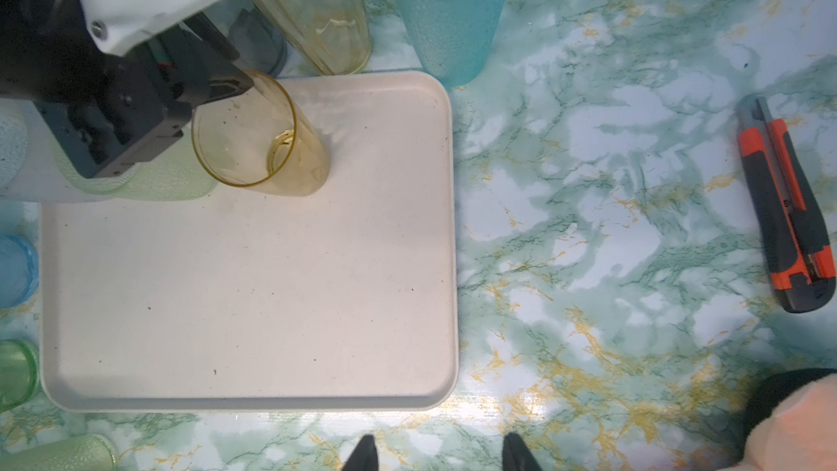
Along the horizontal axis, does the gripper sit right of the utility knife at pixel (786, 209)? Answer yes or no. no
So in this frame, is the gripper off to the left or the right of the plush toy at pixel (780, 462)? left
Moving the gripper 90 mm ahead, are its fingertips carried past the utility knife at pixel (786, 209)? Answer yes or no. no
